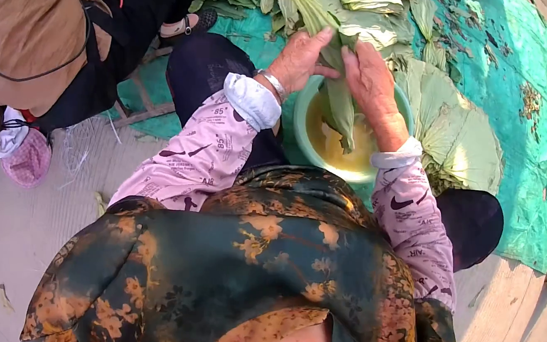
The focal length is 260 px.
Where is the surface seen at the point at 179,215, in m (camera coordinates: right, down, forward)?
(-0.077, 0.037, 0.199)

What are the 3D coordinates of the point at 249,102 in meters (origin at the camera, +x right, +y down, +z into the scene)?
(-0.029, -0.086, 0.309)

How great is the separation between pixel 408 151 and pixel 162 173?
31.5cm

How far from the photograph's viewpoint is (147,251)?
0.147 metres

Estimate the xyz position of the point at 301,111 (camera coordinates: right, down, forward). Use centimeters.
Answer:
(8.1, -16.7, 70.8)

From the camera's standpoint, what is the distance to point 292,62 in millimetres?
317

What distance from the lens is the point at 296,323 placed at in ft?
0.513

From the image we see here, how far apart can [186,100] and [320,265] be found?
0.962 ft

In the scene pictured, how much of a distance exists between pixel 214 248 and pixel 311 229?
9.3cm

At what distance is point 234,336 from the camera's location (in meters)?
0.148

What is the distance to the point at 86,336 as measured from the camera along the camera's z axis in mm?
100

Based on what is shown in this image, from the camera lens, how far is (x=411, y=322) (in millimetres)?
172

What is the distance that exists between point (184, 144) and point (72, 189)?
876 mm

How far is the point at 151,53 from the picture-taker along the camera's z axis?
700 millimetres

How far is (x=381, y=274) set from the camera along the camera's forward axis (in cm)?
22.0

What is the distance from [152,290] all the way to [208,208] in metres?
0.138

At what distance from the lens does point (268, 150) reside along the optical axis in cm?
42.7
